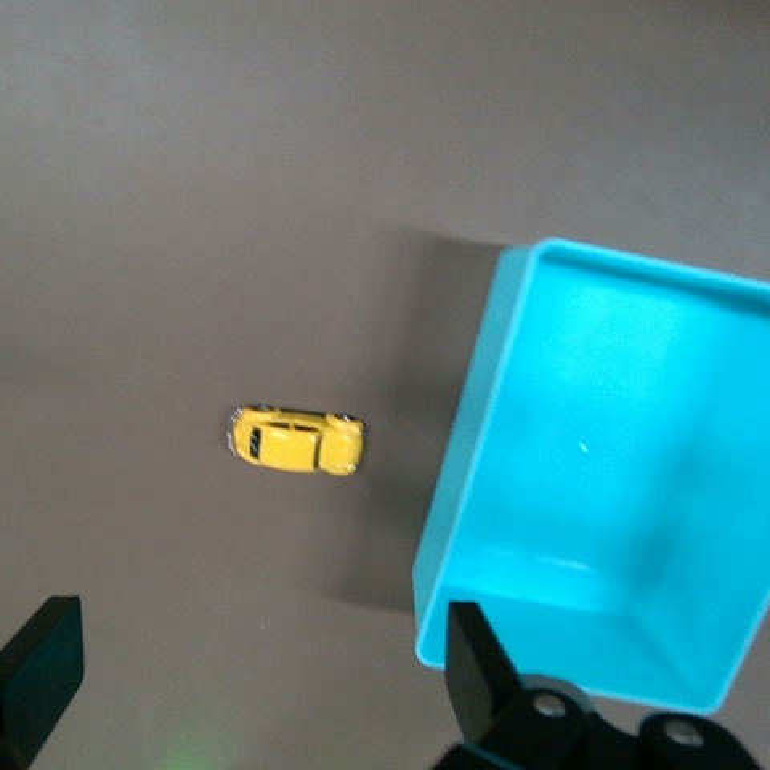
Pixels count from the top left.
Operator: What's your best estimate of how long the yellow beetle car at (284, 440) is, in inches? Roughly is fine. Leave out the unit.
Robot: 4
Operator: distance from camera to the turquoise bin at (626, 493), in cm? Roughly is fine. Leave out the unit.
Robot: 53
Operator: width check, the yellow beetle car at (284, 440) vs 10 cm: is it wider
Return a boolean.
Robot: False
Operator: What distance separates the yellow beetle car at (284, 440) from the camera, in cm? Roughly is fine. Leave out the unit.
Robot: 49
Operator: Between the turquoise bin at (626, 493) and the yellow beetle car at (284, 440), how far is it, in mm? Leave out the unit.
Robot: 300
